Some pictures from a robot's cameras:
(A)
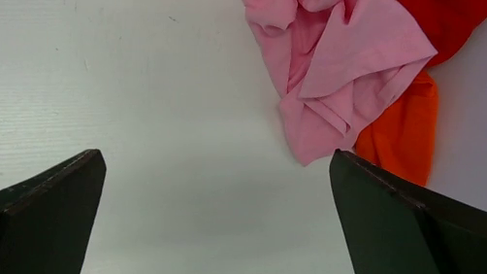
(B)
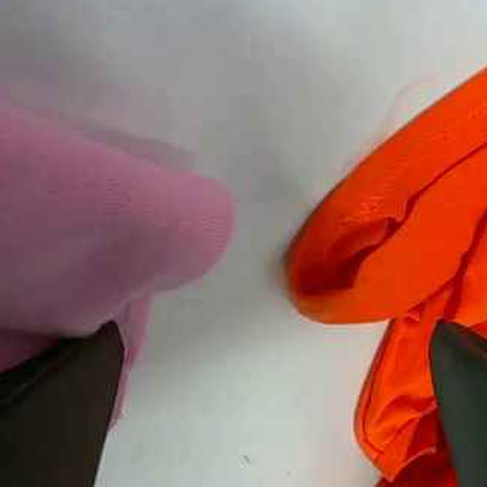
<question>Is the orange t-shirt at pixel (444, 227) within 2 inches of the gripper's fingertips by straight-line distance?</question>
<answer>no</answer>
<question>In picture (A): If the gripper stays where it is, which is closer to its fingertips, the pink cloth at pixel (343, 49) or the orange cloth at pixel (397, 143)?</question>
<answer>the pink cloth</answer>
